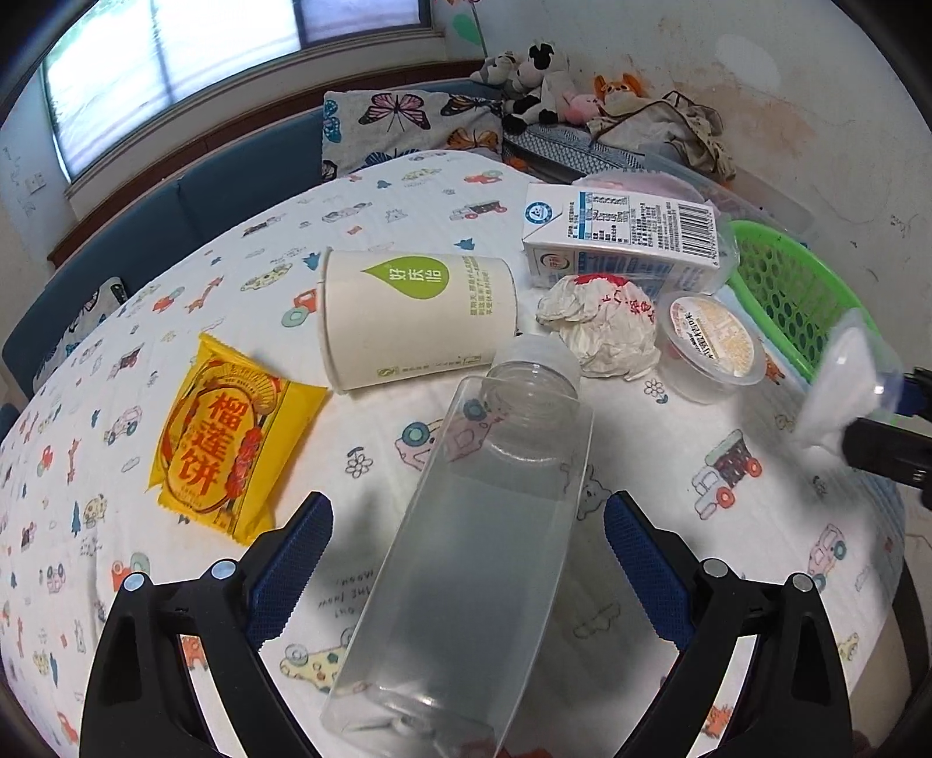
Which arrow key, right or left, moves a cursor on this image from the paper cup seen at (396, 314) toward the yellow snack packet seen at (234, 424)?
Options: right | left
left

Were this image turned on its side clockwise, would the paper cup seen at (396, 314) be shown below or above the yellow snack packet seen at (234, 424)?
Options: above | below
below

